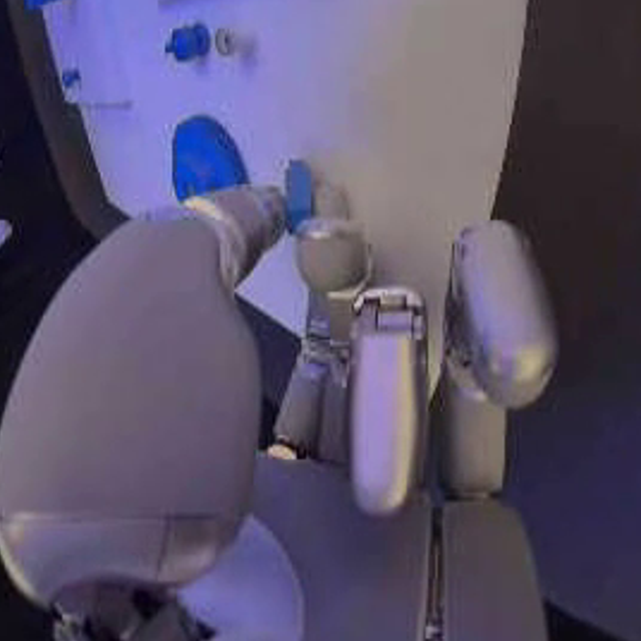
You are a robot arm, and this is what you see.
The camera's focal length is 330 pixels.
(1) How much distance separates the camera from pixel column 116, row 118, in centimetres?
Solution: 21.0
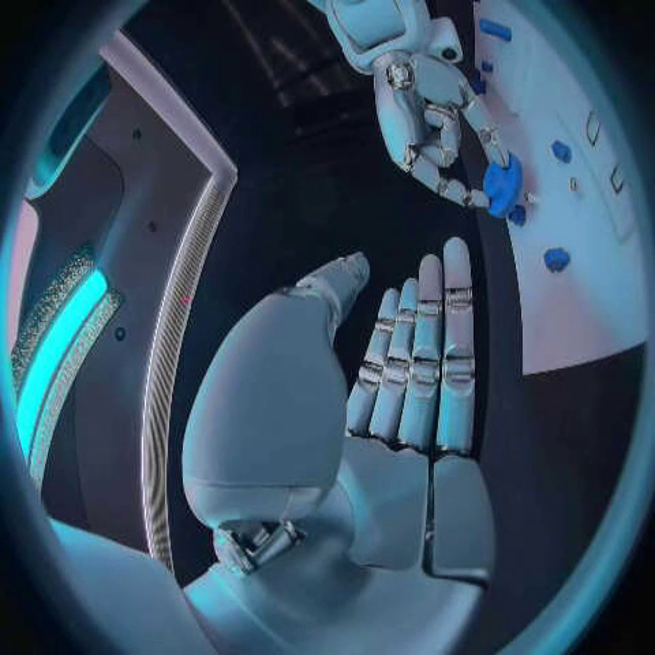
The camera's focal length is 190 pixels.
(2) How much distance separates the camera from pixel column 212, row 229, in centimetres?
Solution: 131.8
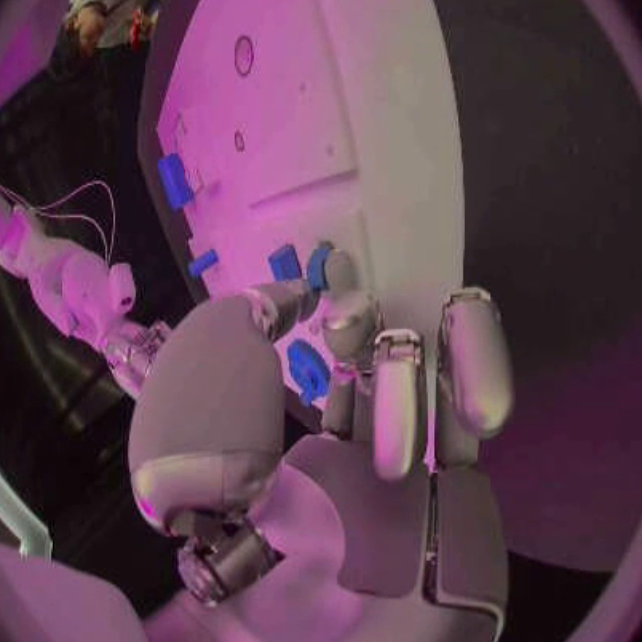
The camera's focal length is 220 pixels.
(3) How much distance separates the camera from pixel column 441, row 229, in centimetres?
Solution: 8.8
